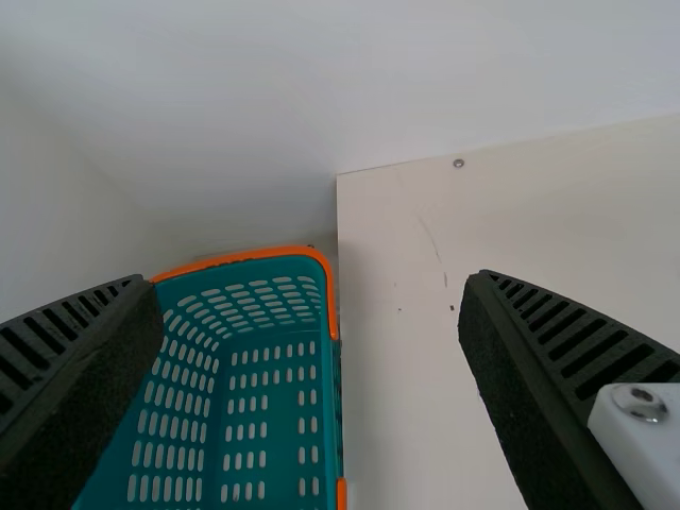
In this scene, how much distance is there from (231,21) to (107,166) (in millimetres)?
286

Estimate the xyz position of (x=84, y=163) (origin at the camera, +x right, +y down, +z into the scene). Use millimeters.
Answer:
(-340, -114, 547)

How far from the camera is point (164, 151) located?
1.791ft

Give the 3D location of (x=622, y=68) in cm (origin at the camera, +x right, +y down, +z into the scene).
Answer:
(31.5, -20.1, 45.8)

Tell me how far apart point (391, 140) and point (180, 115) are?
0.27 m

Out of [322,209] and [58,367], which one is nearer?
[58,367]

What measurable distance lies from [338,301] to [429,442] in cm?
18.4

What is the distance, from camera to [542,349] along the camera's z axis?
8.4cm

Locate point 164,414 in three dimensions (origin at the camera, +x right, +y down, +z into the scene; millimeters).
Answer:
(-217, 205, 507)

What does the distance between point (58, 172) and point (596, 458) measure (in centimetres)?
60.7

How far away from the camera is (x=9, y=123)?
45.9cm

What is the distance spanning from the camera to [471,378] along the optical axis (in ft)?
1.37

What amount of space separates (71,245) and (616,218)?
2.150 feet

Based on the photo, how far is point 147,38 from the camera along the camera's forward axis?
0.42m

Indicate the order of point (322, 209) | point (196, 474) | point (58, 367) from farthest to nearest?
point (322, 209), point (196, 474), point (58, 367)

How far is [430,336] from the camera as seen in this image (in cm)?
44.8

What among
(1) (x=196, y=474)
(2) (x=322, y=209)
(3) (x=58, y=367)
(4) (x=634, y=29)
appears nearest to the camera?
(3) (x=58, y=367)

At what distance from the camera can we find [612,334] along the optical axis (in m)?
0.08

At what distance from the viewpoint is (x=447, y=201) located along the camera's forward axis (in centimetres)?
52.8

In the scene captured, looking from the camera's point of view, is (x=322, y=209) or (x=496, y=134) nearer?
(x=496, y=134)

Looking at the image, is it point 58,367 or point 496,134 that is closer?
point 58,367

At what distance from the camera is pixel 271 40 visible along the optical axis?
16.73 inches

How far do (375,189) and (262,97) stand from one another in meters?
0.19
